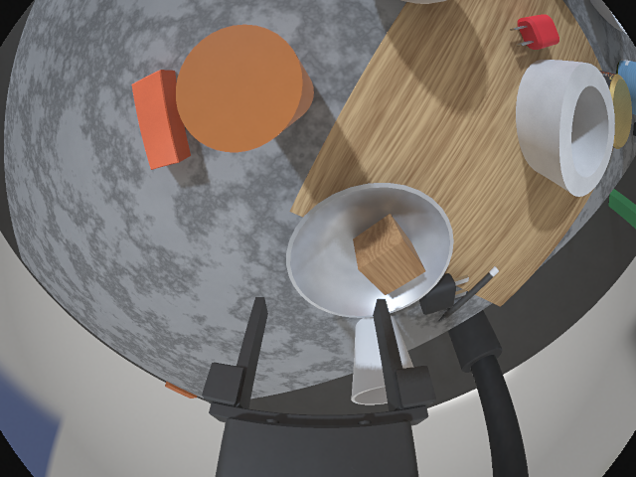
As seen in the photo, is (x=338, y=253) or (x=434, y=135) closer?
(x=434, y=135)

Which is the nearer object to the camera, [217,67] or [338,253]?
[217,67]

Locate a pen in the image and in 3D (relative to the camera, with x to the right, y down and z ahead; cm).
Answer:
[470, 293], at (17.4, 6.3, 21.8)

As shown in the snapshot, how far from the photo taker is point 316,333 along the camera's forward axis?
267mm

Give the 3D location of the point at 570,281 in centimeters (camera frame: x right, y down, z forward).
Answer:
(255.0, 43.6, 128.0)

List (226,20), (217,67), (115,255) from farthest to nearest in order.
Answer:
(115,255) → (226,20) → (217,67)

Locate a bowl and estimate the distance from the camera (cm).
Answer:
[333, 254], 19.1 cm

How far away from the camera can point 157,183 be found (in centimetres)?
15.9

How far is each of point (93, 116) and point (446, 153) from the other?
0.30 meters

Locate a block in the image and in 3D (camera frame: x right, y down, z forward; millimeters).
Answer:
[387, 255], at (44, 11, 144)

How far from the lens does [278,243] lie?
19.1 cm

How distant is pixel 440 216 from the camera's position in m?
0.14

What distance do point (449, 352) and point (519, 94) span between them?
7.508ft

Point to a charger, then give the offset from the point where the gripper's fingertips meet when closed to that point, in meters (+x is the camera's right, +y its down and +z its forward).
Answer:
(442,294), offset (0.117, 0.014, 0.061)

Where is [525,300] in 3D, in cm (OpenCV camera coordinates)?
(177.7, 53.3, 136.4)

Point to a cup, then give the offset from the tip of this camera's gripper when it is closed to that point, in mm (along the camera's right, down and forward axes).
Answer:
[372,364], offset (49, 78, 58)

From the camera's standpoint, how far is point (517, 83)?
0.333 ft

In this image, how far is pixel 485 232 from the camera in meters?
0.18

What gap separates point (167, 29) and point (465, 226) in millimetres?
288

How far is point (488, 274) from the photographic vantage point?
0.671 ft

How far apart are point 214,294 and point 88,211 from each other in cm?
18.8

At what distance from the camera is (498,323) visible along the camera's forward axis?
1.52 m

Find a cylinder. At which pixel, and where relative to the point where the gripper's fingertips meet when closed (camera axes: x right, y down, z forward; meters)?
[241,88], offset (-0.023, -0.083, -0.077)
